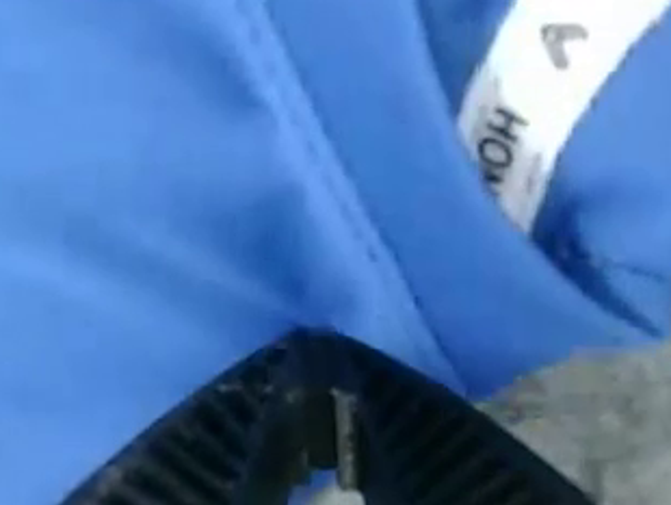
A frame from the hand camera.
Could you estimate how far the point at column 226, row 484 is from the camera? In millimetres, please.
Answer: 102 mm
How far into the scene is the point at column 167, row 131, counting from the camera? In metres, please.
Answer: 0.113 m
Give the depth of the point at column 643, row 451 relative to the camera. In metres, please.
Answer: 0.126 m
